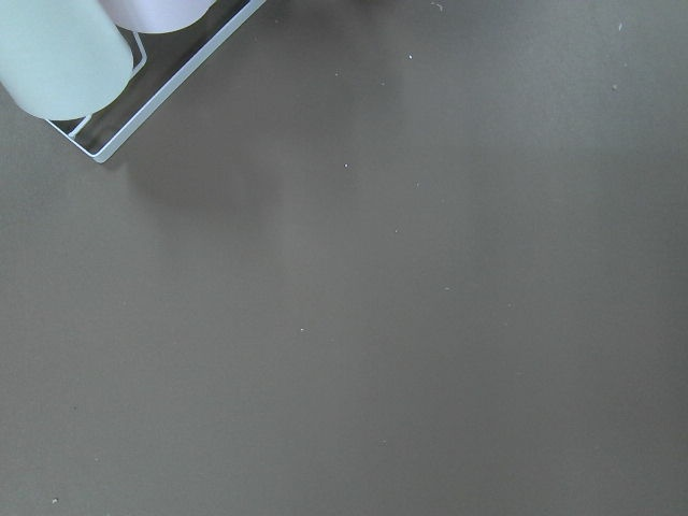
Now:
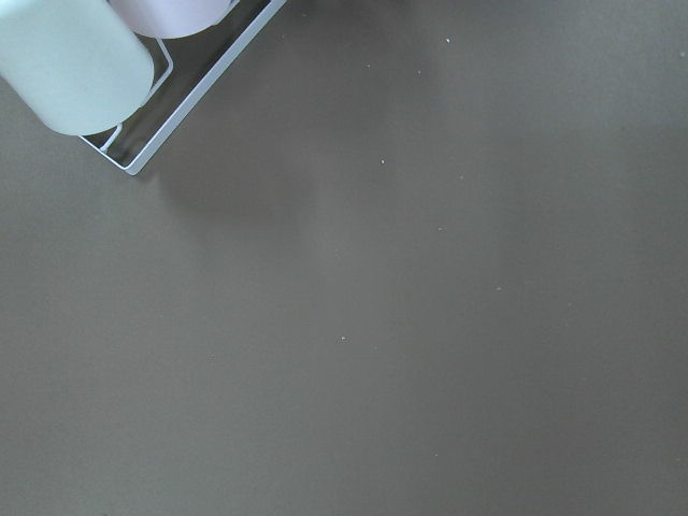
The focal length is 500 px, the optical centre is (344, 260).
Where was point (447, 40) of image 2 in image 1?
[410, 56]
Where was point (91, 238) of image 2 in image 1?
[55, 222]
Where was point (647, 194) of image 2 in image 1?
[580, 209]
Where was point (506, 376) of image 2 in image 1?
[451, 369]
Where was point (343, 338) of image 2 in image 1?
[302, 329]
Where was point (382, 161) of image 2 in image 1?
[345, 165]
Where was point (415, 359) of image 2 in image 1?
[368, 351]
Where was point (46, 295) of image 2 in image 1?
[5, 277]
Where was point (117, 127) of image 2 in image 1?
[87, 115]
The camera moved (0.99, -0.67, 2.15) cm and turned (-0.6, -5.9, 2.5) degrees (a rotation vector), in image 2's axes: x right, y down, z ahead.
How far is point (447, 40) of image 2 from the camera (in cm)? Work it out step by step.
Same point in image 1: (410, 56)
Lens distortion: small
Without the rotation = (410, 56) rotated by (0.6, 5.9, -2.5) degrees = (454, 42)
Parallax in x = 454 - 447 = 7 px, too small to triangulate
Depth ≈ 39.2 cm
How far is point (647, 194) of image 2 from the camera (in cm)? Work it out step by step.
Same point in image 1: (580, 209)
Lens distortion: small
Without the rotation = (580, 209) rotated by (0.6, 5.9, -2.5) degrees = (644, 189)
Parallax in y = 189 - 194 = -5 px, too small to triangulate
Depth ≈ 37.1 cm
